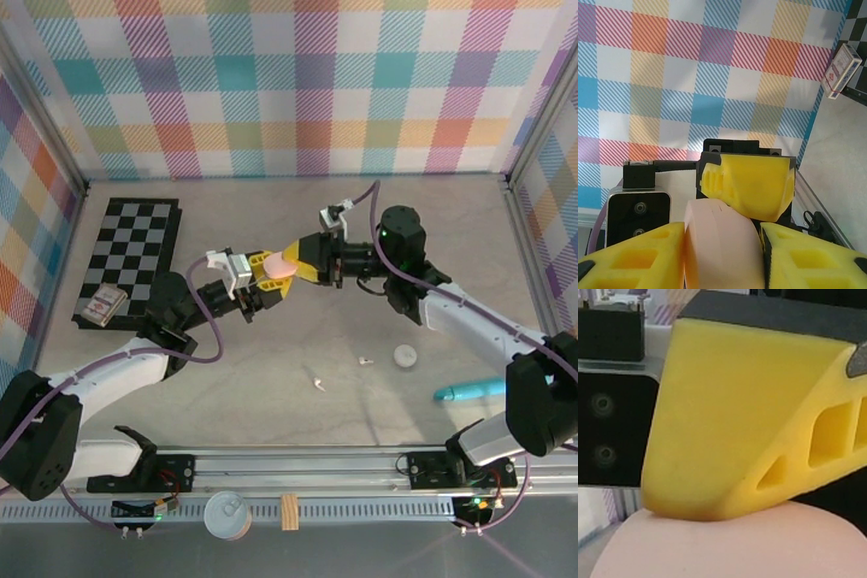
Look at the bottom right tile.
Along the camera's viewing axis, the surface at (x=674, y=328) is 9.0 centimetres out.
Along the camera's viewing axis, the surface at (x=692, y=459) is 7.8 centimetres out.
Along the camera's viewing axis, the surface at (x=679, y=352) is 8.7 centimetres out.
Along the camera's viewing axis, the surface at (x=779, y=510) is 8.1 centimetres out.
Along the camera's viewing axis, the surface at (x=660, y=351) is 17.2 centimetres out.
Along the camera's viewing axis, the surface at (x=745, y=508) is 7.7 centimetres out.
